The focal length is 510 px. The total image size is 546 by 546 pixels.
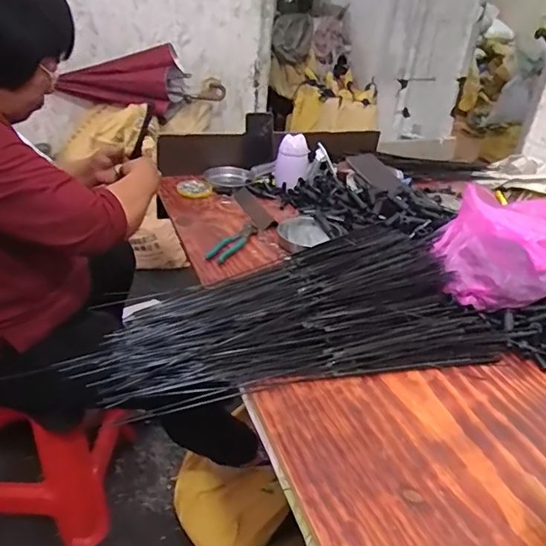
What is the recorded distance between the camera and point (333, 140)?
1.37m

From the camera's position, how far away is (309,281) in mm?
818

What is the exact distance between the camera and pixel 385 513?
529 millimetres

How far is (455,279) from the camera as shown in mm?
830

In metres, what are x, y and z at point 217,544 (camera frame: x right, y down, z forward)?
(-0.131, 0.641, 1.186)

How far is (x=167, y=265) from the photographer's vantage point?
2.30m

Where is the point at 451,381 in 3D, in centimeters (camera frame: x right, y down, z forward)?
(25.3, 15.4, 71.6)

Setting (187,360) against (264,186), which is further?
(264,186)

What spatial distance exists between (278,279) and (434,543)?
1.524 ft

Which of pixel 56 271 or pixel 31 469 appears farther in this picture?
pixel 31 469

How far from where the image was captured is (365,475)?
0.57m

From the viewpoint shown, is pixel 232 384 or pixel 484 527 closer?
pixel 484 527

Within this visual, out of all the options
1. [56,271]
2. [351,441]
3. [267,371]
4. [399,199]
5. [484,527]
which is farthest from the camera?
[399,199]

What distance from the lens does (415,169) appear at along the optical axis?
1.50 m

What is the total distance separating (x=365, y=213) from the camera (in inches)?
41.97

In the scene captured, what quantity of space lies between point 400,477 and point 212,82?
2154 mm

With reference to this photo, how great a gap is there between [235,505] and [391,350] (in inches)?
28.65

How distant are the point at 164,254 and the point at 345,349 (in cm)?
167.0

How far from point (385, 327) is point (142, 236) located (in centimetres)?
162.1

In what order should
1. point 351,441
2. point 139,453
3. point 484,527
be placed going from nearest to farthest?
point 484,527 → point 351,441 → point 139,453

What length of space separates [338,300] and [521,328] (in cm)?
29.2

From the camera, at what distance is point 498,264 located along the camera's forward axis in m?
0.80

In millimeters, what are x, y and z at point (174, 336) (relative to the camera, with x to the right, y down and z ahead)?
(-139, 89, 717)
